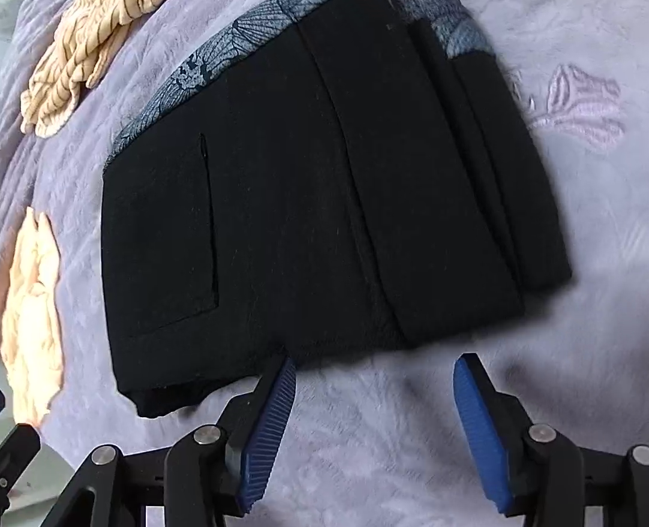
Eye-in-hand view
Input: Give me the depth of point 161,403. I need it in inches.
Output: about 8.7 in
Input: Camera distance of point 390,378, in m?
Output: about 0.165 m
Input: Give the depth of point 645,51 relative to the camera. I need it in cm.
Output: about 11.1 cm
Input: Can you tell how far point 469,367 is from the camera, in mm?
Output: about 104 mm
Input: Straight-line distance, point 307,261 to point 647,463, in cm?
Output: about 13.5 cm
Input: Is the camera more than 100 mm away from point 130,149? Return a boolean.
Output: true
